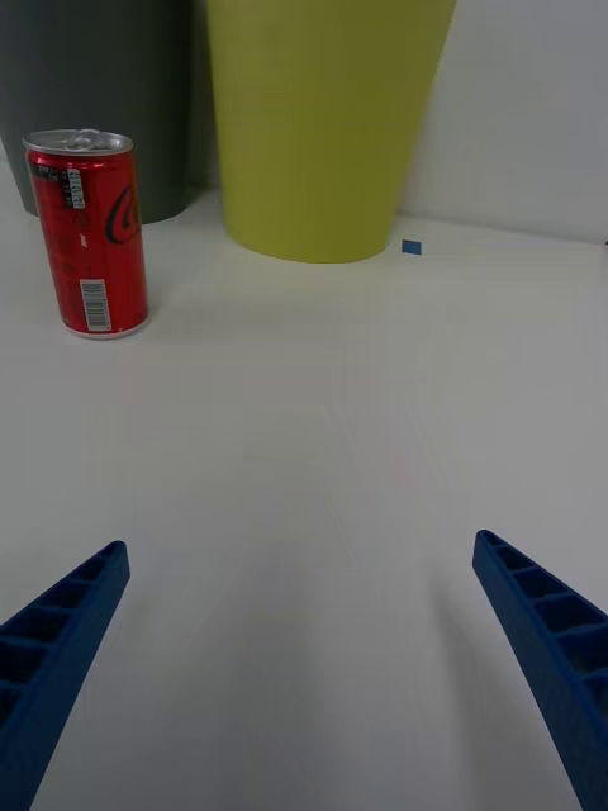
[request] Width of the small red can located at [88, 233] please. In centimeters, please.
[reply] 5.0cm
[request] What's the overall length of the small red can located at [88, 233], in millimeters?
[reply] 109mm
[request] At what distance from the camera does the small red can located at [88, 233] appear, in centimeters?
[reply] 25.4cm
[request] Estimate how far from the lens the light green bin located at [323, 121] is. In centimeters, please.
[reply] 35.3cm
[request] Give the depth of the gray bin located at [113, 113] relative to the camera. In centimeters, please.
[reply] 39.5cm
